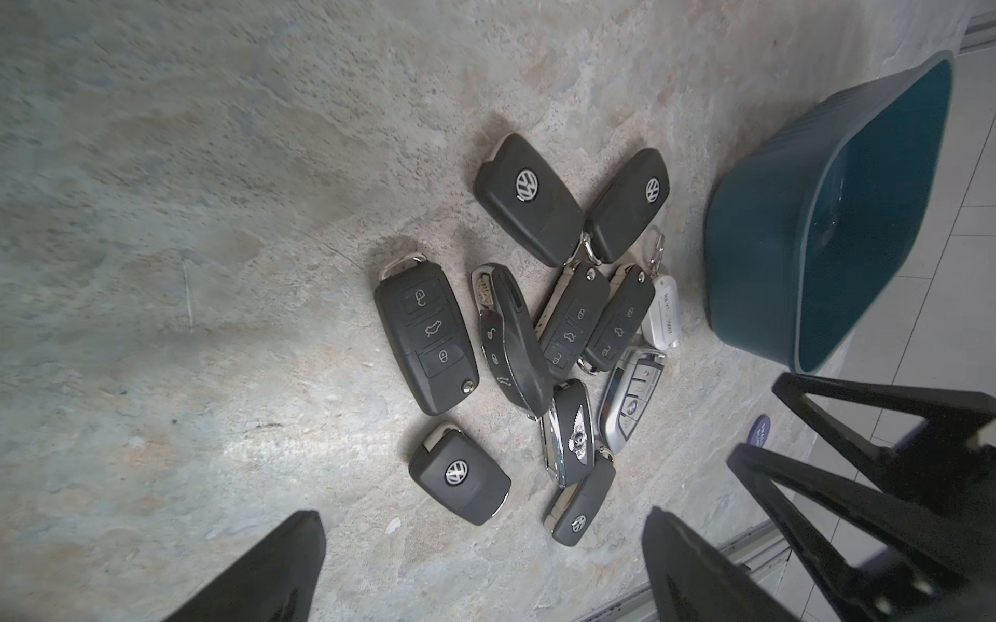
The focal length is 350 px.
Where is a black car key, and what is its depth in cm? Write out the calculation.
Pixel: (413, 294)
Edge pixels: (398, 259), (454, 405)
Apparent size = √((454 − 398)² + (405 − 259)²) = 156 px
True size ≈ 6.7 cm
Depth = focal length × true size ÷ apparent size = 350 × 6.7 ÷ 156 = 15.0 cm
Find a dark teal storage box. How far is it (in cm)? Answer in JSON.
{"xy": [776, 309], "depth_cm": 23.3}
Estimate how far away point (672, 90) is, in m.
0.212
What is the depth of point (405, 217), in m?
0.149
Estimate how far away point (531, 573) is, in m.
0.253
